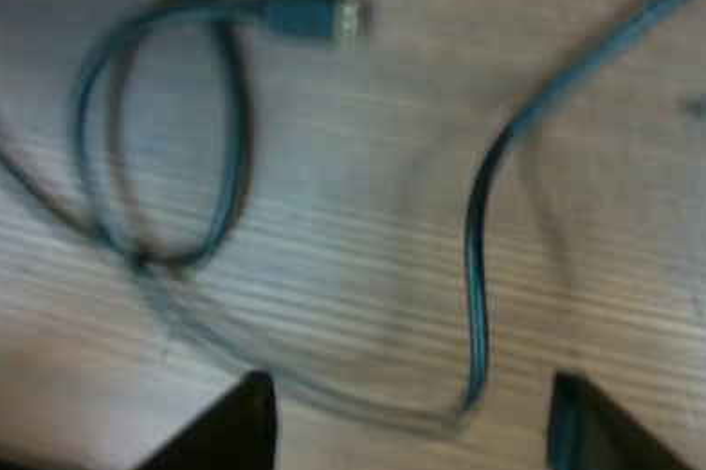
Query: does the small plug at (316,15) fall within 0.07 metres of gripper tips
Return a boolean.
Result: false
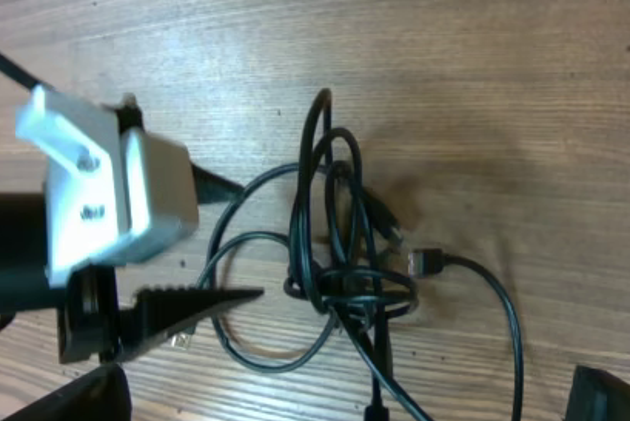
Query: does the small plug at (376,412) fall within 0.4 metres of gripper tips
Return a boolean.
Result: true
